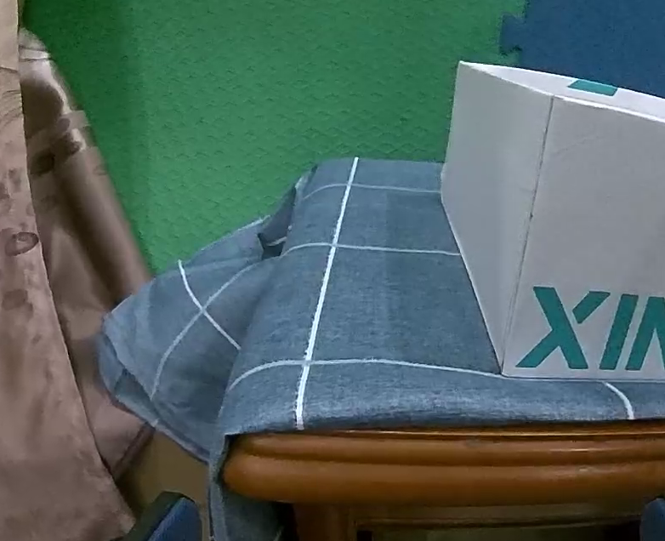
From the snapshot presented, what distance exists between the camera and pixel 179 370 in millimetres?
552

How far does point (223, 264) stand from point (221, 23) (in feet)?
1.002

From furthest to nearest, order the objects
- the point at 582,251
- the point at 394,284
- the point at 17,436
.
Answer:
the point at 17,436
the point at 394,284
the point at 582,251

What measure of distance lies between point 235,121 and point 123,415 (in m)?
0.384

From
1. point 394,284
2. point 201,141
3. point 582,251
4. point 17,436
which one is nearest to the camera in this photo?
point 582,251

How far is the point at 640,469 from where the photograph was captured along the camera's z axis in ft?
0.629

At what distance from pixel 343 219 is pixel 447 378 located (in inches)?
8.29

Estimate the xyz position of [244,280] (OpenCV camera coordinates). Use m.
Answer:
(-0.094, 0.009, 0.553)

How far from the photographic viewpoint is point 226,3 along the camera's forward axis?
58.8 cm

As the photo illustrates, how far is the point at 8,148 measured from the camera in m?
0.478

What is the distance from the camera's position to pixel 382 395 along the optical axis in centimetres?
21.0

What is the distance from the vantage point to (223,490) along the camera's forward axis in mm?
221

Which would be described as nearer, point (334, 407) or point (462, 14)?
point (334, 407)

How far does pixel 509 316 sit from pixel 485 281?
5.5 cm

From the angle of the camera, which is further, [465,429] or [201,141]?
[201,141]

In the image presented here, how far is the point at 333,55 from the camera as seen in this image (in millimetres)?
603

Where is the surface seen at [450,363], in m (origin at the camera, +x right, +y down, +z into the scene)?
(0.054, 0.043, 0.236)

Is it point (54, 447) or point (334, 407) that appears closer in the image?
point (334, 407)

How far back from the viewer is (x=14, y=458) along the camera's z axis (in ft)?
1.671

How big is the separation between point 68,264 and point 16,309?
15.3 centimetres

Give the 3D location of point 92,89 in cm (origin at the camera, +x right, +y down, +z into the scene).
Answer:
(-34.0, -25.7, 64.8)

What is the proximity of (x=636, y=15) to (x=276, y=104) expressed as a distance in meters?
0.458

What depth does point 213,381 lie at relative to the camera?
21.49 inches
